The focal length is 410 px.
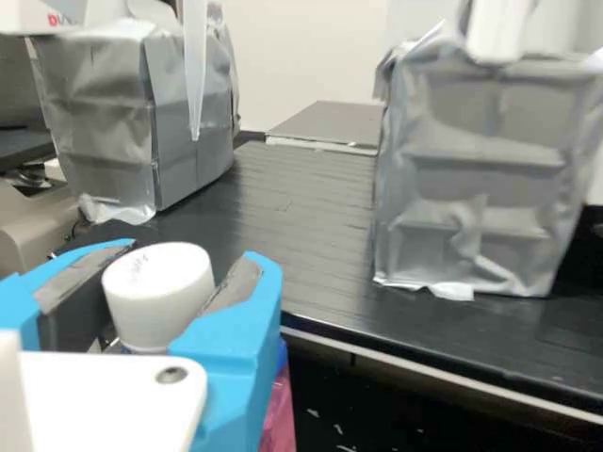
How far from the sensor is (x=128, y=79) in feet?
0.824

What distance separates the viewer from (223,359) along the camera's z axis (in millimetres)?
75

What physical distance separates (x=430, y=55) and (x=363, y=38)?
2.873ft

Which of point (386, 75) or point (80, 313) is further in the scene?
point (386, 75)

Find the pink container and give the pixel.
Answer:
[278,422]

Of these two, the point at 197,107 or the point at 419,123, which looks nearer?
the point at 419,123

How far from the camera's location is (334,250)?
25.2 centimetres

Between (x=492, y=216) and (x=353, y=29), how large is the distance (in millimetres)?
888

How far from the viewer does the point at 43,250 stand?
1.176 ft

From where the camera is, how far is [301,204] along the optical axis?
1.019 feet

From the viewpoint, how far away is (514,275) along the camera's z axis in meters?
0.208

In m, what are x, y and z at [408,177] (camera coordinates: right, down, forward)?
(0.049, -0.023, 0.195)

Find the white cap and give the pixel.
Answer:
[155,299]

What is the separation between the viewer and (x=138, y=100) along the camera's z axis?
0.255 m

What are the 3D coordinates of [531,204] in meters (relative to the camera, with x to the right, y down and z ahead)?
(0.105, -0.010, 0.192)

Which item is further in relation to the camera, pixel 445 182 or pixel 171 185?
pixel 171 185

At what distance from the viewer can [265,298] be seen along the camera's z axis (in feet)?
0.329

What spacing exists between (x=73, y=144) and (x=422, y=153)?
23.7 centimetres

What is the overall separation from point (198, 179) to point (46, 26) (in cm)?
13.2
